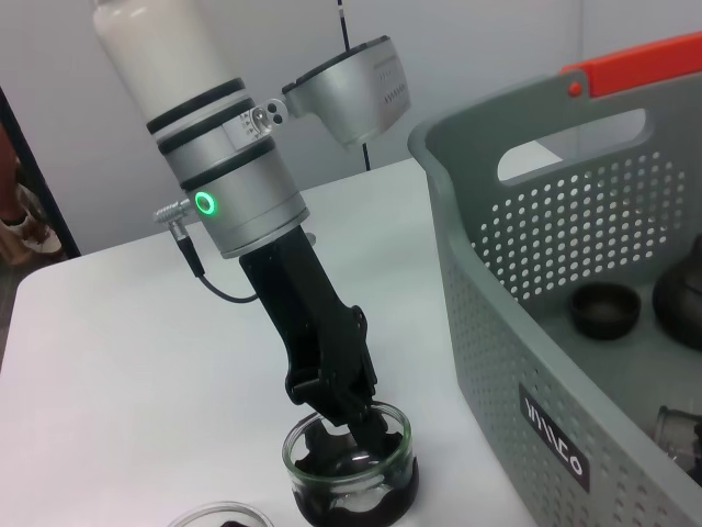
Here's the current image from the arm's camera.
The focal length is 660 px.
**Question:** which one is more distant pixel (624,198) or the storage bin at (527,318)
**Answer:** pixel (624,198)

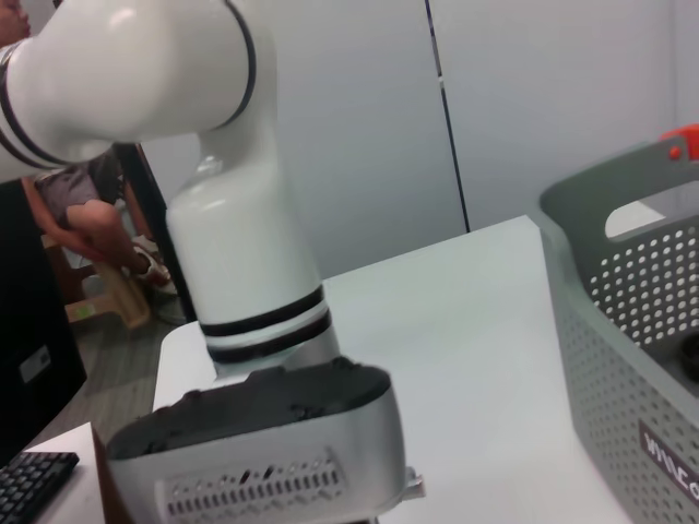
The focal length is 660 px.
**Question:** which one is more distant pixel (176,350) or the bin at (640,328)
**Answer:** pixel (176,350)

